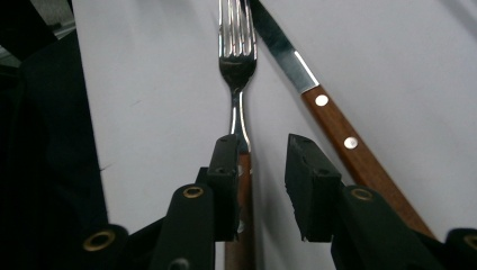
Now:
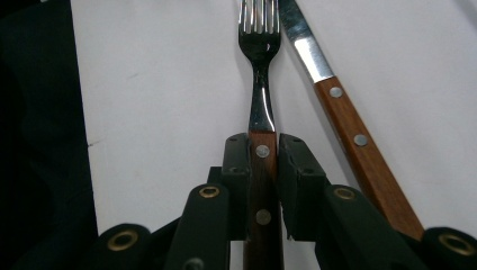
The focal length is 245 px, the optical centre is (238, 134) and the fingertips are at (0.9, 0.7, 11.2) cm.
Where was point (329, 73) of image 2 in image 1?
[313, 83]
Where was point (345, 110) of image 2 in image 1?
[333, 117]
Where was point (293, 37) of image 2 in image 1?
[275, 52]
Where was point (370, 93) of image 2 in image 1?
[358, 97]
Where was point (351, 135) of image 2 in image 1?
[341, 140]
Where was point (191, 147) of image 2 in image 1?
[191, 164]
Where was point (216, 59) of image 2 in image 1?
[207, 80]
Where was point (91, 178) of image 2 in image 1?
[105, 198]
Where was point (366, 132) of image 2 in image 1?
[355, 135]
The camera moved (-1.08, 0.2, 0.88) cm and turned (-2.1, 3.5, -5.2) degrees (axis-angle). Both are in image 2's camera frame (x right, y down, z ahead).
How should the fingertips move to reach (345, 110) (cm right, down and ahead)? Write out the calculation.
Same point in image 1: (333, 117)
Lens distortion: small
Without the rotation = (333, 117) rotated by (2.1, -3.5, 5.2) degrees = (318, 116)
Disparity in x = 318 - 345 = -27 px
Pixels from centre = 318 - 238 = 80 px
Depth = (focal length * move right - pixels from centre * move ahead) / disparity = (245 * (-1.08) - 80 * 0.88) / (-27) = (-264.6 - 70.4) / (-27) = -335 / (-27) = 12.4 cm
Right of the camera = (x - centre x) * depth / focal length = (345 - 238) * 12.4 / 245 = 5.4 cm
Down from the camera = (y - centre y) * depth / focal length = (110 - 134) * 12.4 / 245 = -1.2 cm
Offset = (right, down, depth) - fingertips = (5.4, -1.2, 12.4) - (0.9, 0.7, 11.2) = (4.5, -1.9, 1.2) cm
Between the fingers? no
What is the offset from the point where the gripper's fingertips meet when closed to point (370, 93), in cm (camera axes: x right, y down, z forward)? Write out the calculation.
Same point in image 1: (358, 97)
Lens distortion: small
Without the rotation = (358, 97) rotated by (2.1, -3.5, 5.2) degrees = (344, 99)
Disparity in x = 344 - 370 = -26 px
Pixels from centre = 344 - 238 = 106 px
Depth = (focal length * move right - pixels from centre * move ahead) / disparity = (245 * (-1.08) - 106 * 0.88) / (-26) = (-264.6 - 93.28) / (-26) = -357.88 / (-26) = 13.8 cm
Right of the camera = (x - centre x) * depth / focal length = (370 - 238) * 13.8 / 245 = 7.4 cm
Down from the camera = (y - centre y) * depth / focal length = (93 - 134) * 13.8 / 245 = -2.3 cm
Offset = (right, down, depth) - fingertips = (7.4, -2.3, 13.8) - (0.9, 0.7, 11.2) = (6.5, -3.0, 2.6) cm
Between the fingers? no
